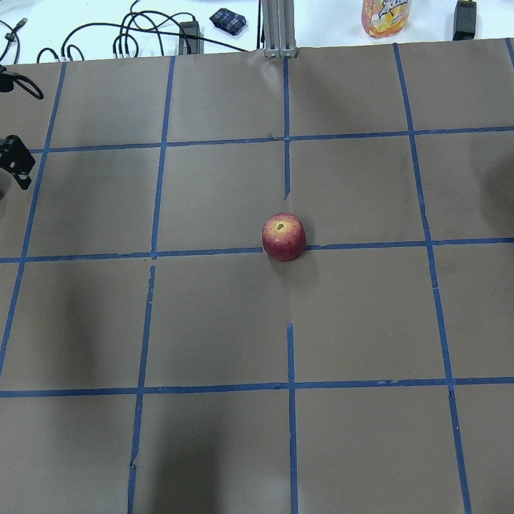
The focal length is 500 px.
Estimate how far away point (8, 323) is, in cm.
85.9
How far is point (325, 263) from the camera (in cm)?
86.7
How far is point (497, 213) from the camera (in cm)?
89.4
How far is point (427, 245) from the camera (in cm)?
87.2
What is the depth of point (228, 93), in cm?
103.8
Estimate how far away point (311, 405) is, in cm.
77.0
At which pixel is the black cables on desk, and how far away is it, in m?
(143, 33), 1.230 m
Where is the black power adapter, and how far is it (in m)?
(465, 16), 1.161 m
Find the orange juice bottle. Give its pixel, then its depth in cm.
(379, 18), 115.4 cm
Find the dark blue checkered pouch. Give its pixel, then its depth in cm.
(230, 22), 120.9 cm
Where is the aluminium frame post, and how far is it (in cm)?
(278, 15), 96.9 cm
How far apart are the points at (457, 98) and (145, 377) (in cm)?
78.9
